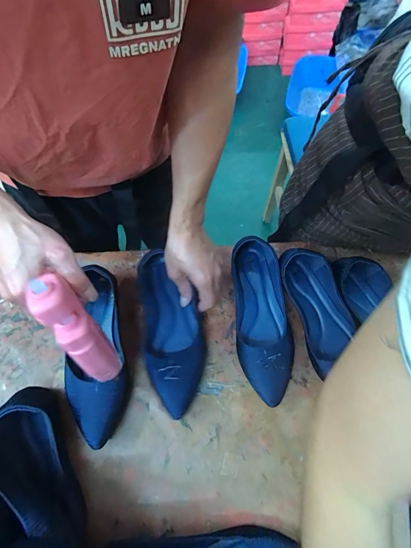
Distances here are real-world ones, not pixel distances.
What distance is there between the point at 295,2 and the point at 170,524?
2.440m

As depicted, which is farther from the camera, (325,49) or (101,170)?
(325,49)

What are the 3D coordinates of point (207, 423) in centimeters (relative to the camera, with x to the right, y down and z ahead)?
(0.2, 21.7, 42.5)

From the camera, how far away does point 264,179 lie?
1.710m

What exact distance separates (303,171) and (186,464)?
1.528 feet

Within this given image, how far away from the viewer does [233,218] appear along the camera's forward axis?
151.1 cm

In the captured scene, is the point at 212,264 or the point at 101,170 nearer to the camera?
the point at 101,170

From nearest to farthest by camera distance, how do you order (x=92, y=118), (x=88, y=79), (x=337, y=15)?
(x=88, y=79) → (x=92, y=118) → (x=337, y=15)

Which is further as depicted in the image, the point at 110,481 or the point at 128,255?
the point at 128,255

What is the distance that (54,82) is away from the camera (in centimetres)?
24.1

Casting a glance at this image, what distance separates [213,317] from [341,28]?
8.405 ft

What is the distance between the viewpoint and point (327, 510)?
166mm

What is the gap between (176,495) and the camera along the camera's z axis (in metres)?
0.388

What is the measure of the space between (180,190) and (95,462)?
0.396m

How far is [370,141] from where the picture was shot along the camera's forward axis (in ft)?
1.106

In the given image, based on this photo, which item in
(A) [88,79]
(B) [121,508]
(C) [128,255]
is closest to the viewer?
(A) [88,79]

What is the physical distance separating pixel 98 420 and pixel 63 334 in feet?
0.540

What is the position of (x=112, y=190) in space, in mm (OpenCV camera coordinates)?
(-147, -132, 464)

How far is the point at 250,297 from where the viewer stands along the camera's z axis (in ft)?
1.646

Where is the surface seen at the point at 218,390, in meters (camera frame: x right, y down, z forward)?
(0.020, 0.177, 0.446)

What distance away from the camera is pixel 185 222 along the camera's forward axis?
1.368 feet

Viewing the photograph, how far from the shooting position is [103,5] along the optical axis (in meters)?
0.201
